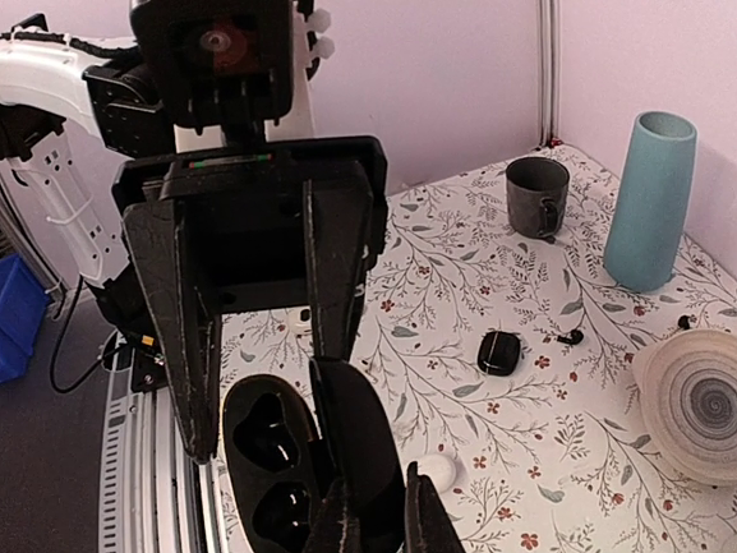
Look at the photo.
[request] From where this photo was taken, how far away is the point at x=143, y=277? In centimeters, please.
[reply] 11.8 cm
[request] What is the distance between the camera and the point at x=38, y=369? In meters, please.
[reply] 0.590 m
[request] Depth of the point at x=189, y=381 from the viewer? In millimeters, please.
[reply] 109 mm
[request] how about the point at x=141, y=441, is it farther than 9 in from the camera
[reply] yep
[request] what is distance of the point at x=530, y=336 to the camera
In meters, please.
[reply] 0.479 m
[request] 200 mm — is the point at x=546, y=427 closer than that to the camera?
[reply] nope
